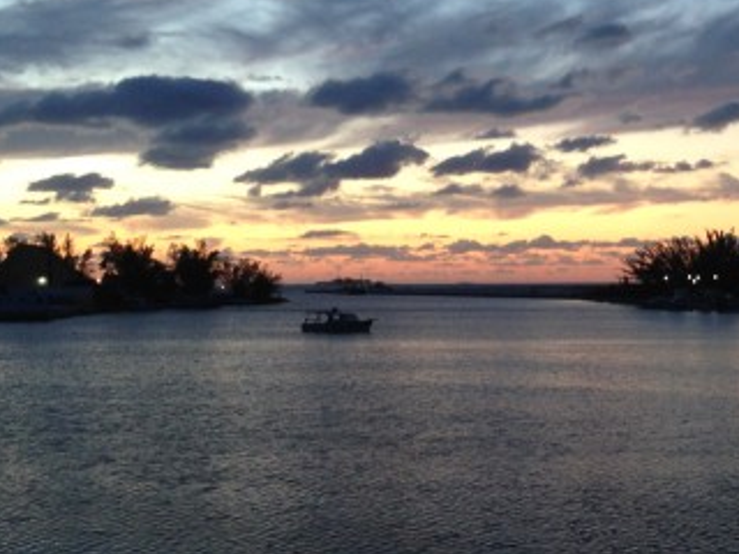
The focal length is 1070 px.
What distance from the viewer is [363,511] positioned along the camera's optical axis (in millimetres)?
45375

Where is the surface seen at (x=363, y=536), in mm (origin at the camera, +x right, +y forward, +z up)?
(-170, 40645, -9838)

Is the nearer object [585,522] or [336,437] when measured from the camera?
[585,522]

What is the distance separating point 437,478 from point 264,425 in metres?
24.5

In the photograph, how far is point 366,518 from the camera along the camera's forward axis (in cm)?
4398

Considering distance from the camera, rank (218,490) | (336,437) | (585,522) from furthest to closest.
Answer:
(336,437) → (218,490) → (585,522)

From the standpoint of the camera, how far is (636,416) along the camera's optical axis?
7655 centimetres

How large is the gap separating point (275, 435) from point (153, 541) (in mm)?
29497

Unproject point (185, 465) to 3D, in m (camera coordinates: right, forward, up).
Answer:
(-9.63, 58.65, -10.08)

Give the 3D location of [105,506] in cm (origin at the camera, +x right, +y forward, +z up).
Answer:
(-1118, 4760, -990)

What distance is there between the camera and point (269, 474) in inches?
2177

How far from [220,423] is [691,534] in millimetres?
43618

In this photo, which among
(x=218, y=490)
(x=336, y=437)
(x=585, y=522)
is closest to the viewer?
(x=585, y=522)

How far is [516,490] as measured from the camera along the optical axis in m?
49.2

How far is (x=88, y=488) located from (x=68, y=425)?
25282 millimetres

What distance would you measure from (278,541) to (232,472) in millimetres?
16355

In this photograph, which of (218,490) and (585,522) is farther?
(218,490)

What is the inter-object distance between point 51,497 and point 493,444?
1017 inches

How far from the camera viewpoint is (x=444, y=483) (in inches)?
2026

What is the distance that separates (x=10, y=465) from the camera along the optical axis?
196ft

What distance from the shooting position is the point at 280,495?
49.6 metres

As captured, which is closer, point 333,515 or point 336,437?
point 333,515

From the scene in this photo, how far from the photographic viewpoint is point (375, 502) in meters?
47.3
